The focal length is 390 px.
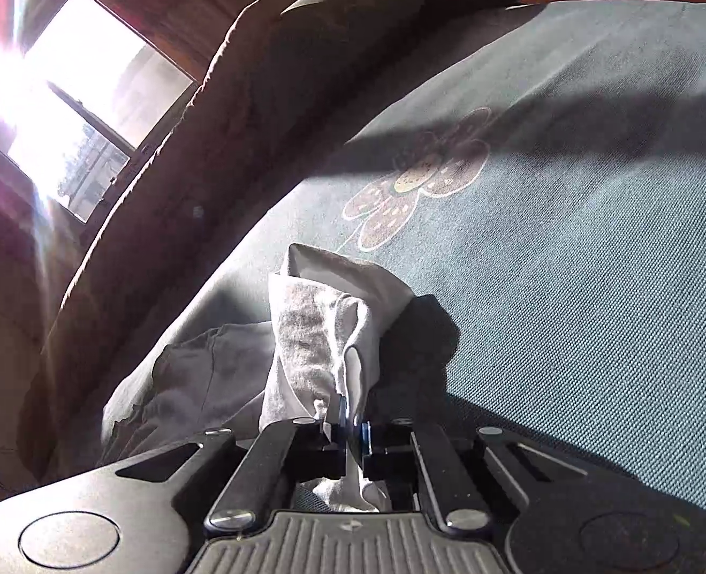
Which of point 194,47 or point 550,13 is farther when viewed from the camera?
point 194,47

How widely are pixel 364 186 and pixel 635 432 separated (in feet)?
1.057

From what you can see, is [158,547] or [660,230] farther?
[660,230]

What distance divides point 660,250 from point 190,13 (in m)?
2.456

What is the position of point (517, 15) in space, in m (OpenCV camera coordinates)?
(0.209, -0.351, 0.392)

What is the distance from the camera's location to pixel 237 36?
0.710m

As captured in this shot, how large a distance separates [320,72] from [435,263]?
56.2 cm

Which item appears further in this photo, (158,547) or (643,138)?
(643,138)

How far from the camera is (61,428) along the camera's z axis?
1035 millimetres

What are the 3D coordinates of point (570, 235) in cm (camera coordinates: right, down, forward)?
(10.0, -2.5, 16.5)

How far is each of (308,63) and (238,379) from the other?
0.574m

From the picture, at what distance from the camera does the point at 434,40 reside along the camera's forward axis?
1.820 ft

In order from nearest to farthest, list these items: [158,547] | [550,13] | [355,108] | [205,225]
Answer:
[158,547] → [550,13] → [355,108] → [205,225]

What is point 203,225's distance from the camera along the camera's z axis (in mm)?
848

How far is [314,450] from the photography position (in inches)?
3.55

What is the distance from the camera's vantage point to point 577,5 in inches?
11.92

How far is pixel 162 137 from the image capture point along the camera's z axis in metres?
2.172

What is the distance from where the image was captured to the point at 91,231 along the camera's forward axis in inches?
90.28

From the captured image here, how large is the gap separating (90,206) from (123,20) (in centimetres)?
129.2

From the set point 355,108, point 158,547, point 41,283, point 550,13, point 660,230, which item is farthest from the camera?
point 41,283

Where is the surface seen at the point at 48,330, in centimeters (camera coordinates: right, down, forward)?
(-214.7, 27.0, 221.2)

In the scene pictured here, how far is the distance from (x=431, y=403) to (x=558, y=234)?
0.099 meters

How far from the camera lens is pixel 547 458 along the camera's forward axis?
71 millimetres
